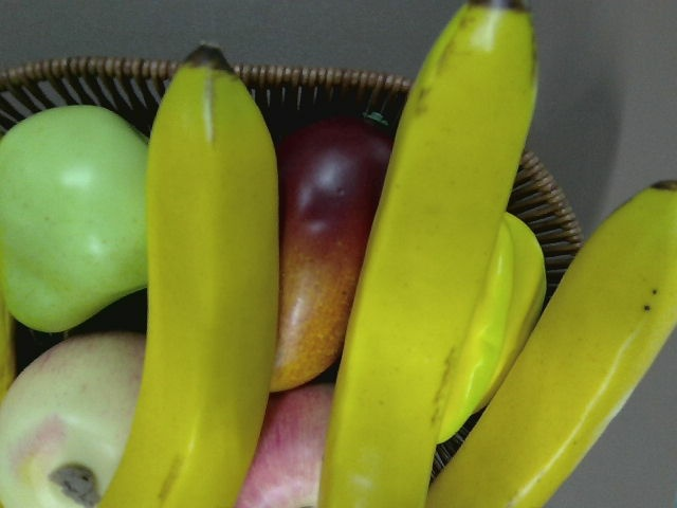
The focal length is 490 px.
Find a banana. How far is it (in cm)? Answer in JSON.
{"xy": [213, 171], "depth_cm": 13.5}
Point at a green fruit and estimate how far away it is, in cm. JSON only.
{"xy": [71, 159], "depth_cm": 15.1}
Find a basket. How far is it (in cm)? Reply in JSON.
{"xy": [294, 95], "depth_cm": 18.4}
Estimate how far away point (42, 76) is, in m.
0.179
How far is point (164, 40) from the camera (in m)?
0.216
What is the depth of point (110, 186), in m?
0.153
